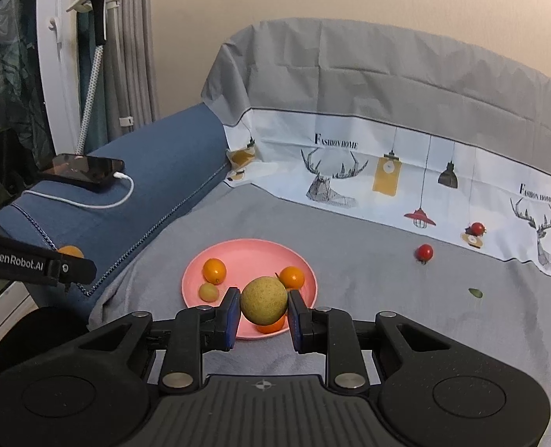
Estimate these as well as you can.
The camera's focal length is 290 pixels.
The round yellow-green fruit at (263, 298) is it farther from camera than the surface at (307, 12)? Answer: nope
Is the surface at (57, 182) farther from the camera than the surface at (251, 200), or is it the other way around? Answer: surface at (251, 200)
